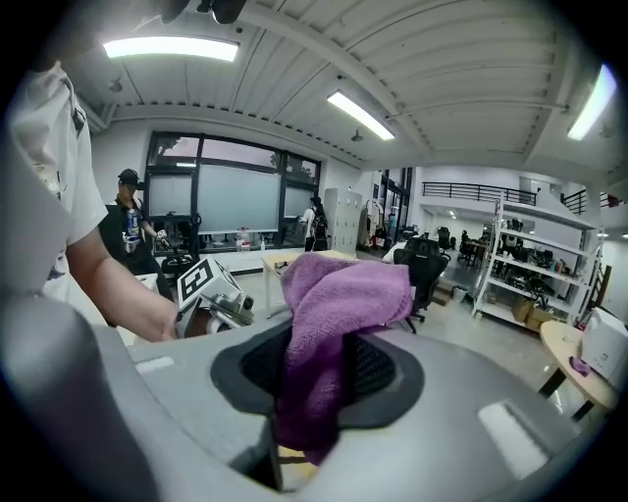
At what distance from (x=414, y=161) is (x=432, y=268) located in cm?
274.7

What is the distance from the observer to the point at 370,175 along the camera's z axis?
4.19 meters

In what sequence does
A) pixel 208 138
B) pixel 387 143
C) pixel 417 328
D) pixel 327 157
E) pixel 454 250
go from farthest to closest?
pixel 454 250
pixel 327 157
pixel 387 143
pixel 208 138
pixel 417 328

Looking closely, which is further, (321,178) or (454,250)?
(454,250)

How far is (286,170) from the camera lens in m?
2.98

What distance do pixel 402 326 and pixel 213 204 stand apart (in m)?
3.53

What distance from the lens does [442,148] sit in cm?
207.8

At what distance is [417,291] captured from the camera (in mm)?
1356

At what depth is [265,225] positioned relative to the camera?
303.8cm

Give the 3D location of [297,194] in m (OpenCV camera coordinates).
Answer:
(-0.475, -1.269, 3.281)

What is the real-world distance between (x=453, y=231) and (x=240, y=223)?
924.4 centimetres

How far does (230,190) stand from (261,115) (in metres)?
1.47

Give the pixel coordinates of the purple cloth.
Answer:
(343, 289)

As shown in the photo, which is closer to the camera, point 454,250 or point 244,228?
point 244,228

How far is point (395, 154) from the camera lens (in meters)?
2.92

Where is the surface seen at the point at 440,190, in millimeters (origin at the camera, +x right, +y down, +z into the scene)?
(6336, -3082, 6181)

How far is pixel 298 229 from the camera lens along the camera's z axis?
138.73 inches

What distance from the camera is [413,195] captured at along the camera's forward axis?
6285mm
